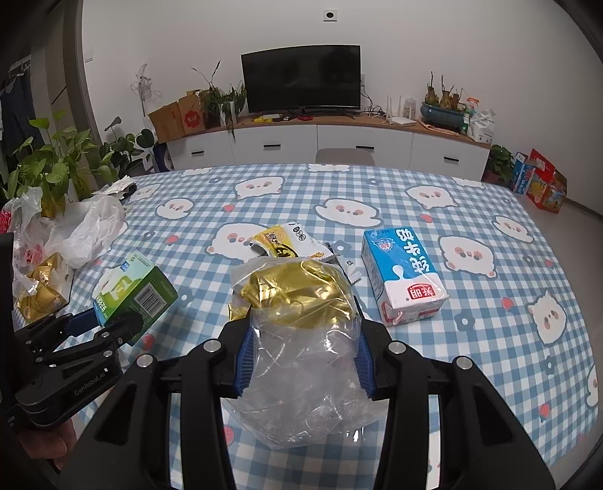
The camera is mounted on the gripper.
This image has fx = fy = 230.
- Check if the surface at (171, 97) is closer to camera than the surface at (308, 231).
- No.
- Depth to the surface at (205, 89), please. (in cm) Use a full sentence.
- In this image, the depth of the surface at (205, 89) is roughly 129.5 centimetres.
- Looking from the camera, how much further away is the surface at (186, 186) than the surface at (181, 325) in cm? Use a full sentence.
- The depth gap between the surface at (181, 325) and the farther surface at (186, 186) is 25.1 centimetres.
